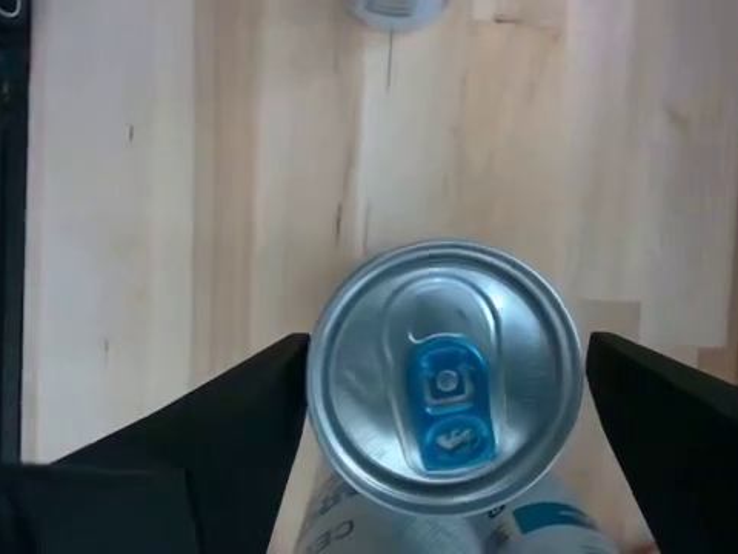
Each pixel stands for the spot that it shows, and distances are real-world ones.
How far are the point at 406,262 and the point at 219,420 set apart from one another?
0.149 ft

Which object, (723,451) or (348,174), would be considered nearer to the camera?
(723,451)

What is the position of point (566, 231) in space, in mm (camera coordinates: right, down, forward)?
(90, -21, 221)

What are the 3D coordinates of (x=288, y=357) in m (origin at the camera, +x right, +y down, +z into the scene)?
(-0.014, 0.015, 0.092)

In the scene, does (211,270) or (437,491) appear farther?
(211,270)

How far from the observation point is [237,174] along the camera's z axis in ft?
0.731

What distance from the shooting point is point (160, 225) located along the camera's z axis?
0.225 meters

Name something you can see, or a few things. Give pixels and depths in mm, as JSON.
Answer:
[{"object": "blue-and-silver can", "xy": [448, 377], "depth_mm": 97}]

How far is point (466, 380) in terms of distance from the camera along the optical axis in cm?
9.7

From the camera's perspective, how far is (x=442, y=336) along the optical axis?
0.322 ft

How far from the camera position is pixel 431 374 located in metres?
0.097

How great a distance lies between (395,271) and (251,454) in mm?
41

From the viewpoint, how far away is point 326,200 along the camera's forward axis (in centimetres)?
22.3

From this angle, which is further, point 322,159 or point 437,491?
point 322,159

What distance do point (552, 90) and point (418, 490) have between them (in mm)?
189

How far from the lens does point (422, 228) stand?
0.728ft

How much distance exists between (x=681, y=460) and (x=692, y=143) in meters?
0.199

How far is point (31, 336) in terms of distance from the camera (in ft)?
0.749
